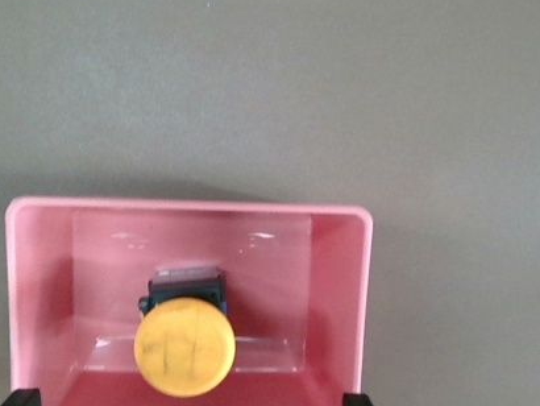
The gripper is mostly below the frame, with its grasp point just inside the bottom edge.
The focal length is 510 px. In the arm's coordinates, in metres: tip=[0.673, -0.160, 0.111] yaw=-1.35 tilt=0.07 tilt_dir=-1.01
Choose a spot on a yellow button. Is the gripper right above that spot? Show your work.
Yellow button: pixel (186, 348)
Spot straight below the gripper: (195, 369)
Offset right in the image ~ -0.004 m
Offset up in the image ~ 0.008 m
Image right, in the arm's axes = (cos(yaw), sin(yaw)) = (cos(-1.35), sin(-1.35)) = (0.219, -0.976)
Image up, in the arm's axes = (-sin(yaw), cos(yaw)) = (0.976, 0.219)
Move = offset right * image right + offset up * image up = -0.004 * (0.219, -0.976) + 0.008 * (0.976, 0.219) = (0.007, 0.006) m
New position = tip + move = (0.673, -0.160) + (0.007, 0.006) = (0.680, -0.154) m
Distance to move = sqrt(0.007**2 + 0.006**2) = 0.009 m
Lined up (within 0.02 m)? 0.009 < 0.02, so yes
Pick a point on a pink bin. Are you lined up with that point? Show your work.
Pink bin: pixel (29, 295)
Spot straight below the gripper: (195, 369)
Offset right in the image ~ -0.068 m
Offset up in the image ~ 0.025 m
Image right, in the arm's axes = (cos(yaw), sin(yaw)) = (cos(-1.35), sin(-1.35)) = (0.219, -0.976)
Image up, in the arm's axes = (-sin(yaw), cos(yaw)) = (0.976, 0.219)
Move = offset right * image right + offset up * image up = -0.068 * (0.219, -0.976) + 0.025 * (0.976, 0.219) = (0.010, 0.072) m
New position = tip + move = (0.673, -0.160) + (0.010, 0.072) = (0.683, -0.088) m
Distance to move = sqrt(0.010**2 + 0.072**2) = 0.073 m
Lined up (within 0.02 m)? 0.073 >= 0.02, so no
